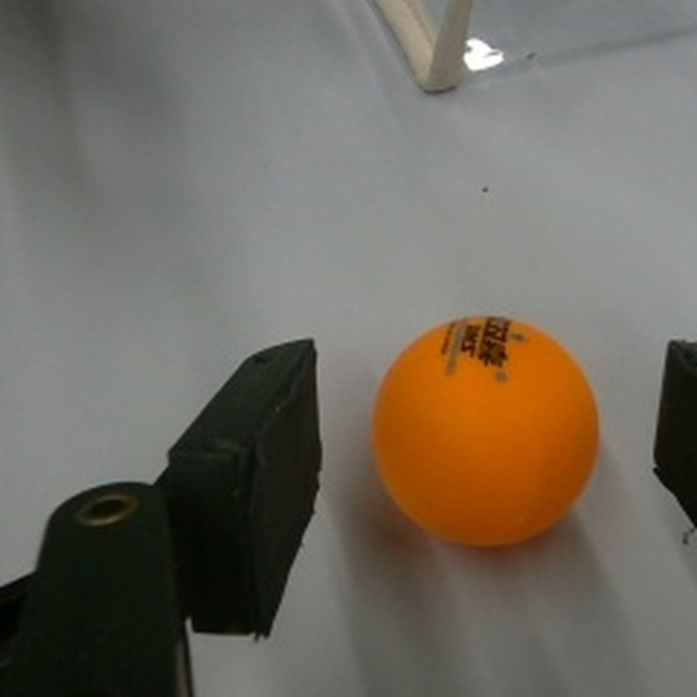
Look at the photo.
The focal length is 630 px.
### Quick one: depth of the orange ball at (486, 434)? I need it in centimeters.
9.5 cm

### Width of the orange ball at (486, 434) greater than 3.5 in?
No

